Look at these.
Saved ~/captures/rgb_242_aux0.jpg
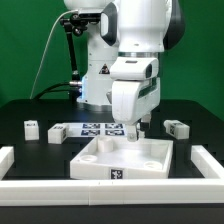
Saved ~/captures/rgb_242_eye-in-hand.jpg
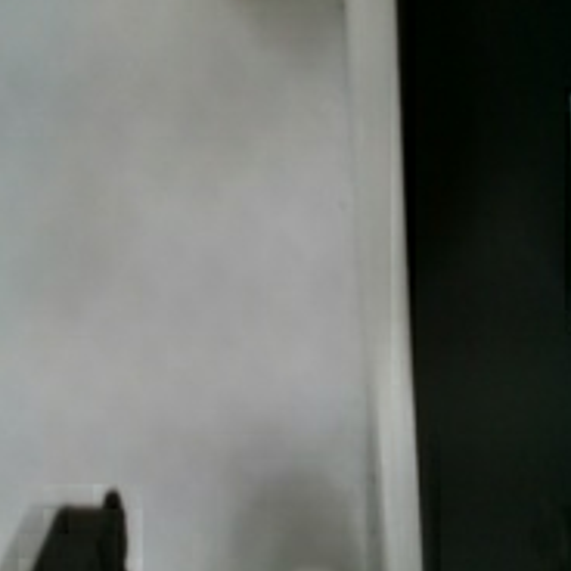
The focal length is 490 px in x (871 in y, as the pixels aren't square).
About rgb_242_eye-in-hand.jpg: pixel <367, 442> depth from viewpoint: 11.9 centimetres
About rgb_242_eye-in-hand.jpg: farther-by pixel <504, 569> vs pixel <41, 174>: 2.2 centimetres
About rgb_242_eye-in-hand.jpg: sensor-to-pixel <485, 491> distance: 12.6 centimetres
